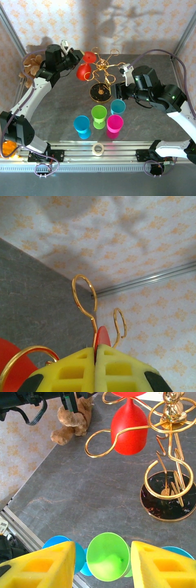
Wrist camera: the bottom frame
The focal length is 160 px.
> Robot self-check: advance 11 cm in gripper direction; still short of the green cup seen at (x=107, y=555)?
Yes
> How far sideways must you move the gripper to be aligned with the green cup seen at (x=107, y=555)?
Right: 0.9 cm
